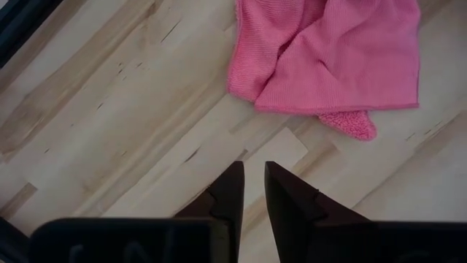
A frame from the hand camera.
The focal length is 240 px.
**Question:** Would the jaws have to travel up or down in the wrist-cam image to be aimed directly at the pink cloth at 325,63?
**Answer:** Up

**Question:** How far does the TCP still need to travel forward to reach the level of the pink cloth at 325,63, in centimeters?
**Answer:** About 14.5cm

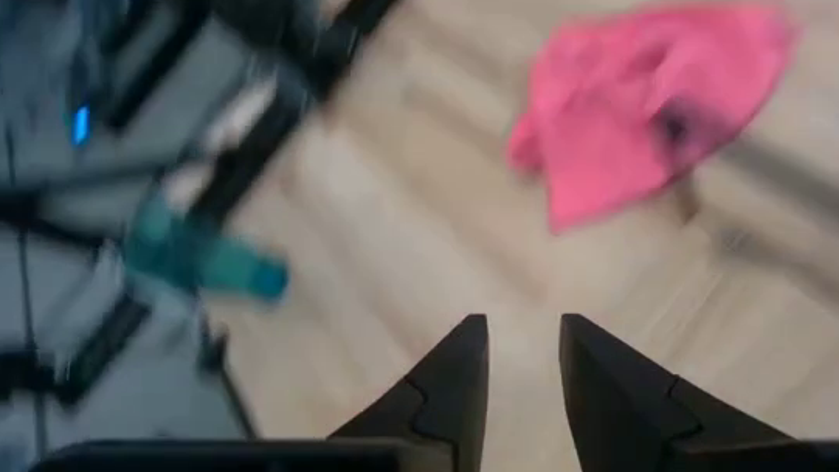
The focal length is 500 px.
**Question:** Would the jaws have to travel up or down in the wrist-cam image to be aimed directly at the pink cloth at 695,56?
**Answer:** Up

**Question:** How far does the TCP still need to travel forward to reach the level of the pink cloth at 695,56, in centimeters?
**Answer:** About 36.1cm

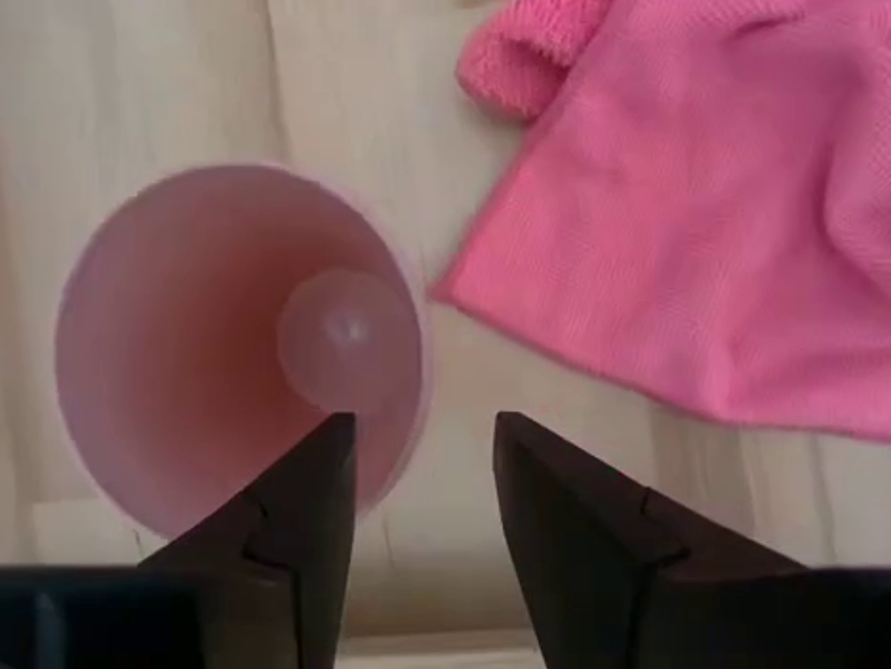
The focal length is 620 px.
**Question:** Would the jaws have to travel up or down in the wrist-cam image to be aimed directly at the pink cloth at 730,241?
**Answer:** Up

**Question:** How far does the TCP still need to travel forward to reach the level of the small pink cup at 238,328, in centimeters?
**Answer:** About 8.9cm

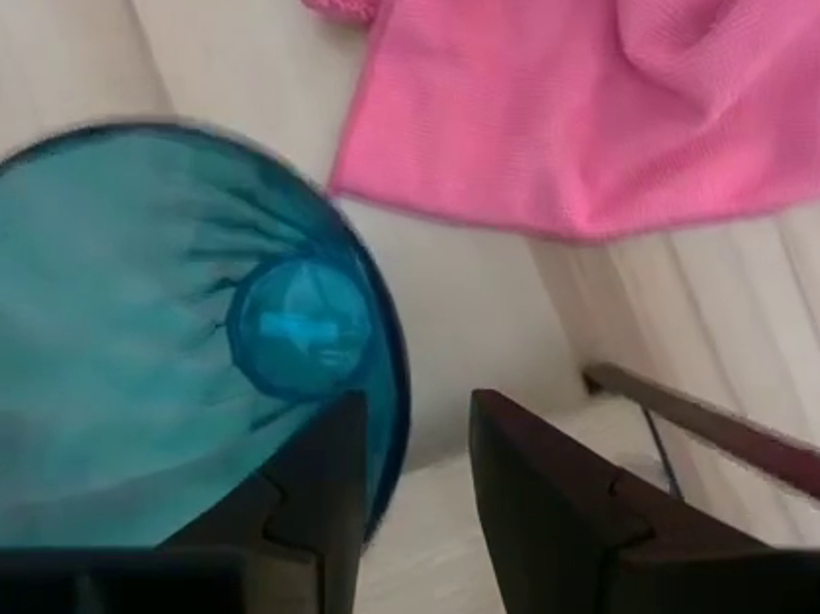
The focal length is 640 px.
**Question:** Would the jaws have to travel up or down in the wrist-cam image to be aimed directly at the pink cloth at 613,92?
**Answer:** Up

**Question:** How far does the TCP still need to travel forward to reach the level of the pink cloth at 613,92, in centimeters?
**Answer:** About 15.0cm

